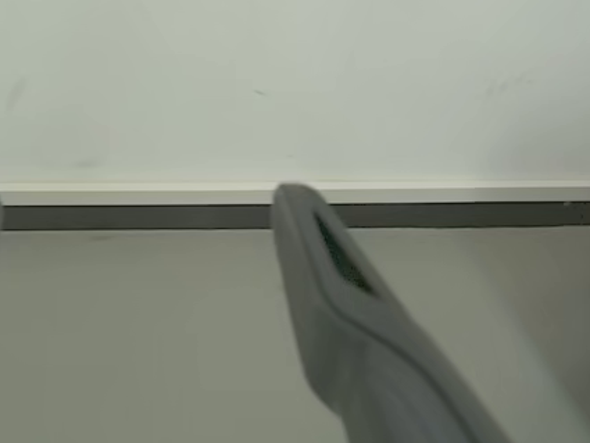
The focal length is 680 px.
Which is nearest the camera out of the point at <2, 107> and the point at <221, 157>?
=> point at <2, 107>
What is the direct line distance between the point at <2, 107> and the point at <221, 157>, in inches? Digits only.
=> 10.6
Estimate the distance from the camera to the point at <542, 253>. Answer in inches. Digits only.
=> 38.3
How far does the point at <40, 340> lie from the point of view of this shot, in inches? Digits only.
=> 27.3
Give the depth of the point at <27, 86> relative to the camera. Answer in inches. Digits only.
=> 27.6
